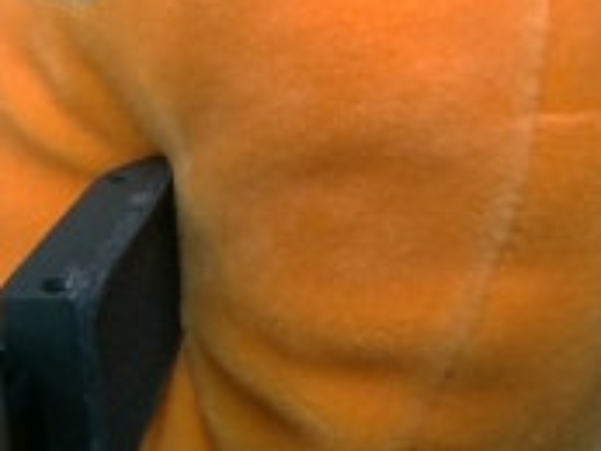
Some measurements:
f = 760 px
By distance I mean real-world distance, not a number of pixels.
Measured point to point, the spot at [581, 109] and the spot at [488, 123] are 9 mm apart.
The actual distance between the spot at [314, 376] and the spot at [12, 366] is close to 28 mm.
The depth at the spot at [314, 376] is 76 mm.
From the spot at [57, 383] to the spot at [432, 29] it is 45 mm.
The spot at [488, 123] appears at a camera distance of 65 mm.
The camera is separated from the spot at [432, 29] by 65 mm.
